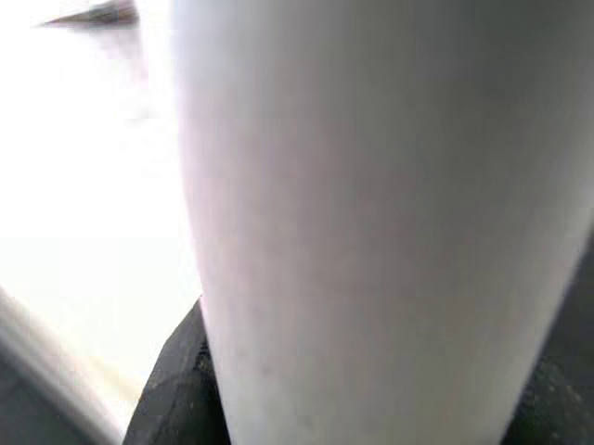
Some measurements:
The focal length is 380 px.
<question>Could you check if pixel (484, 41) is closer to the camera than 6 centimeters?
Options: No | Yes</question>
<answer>Yes</answer>
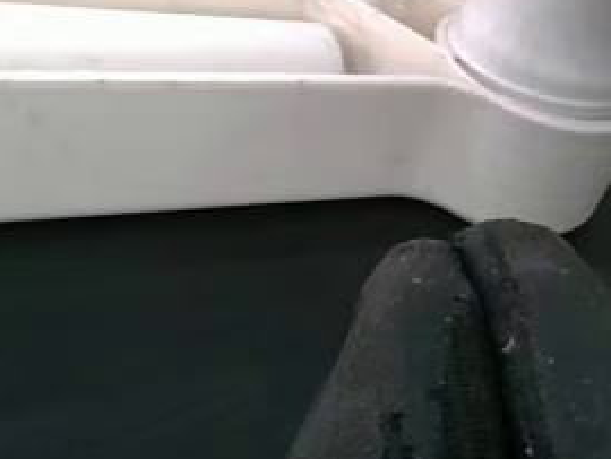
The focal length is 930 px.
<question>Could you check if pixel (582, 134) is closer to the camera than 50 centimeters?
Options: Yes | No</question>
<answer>Yes</answer>
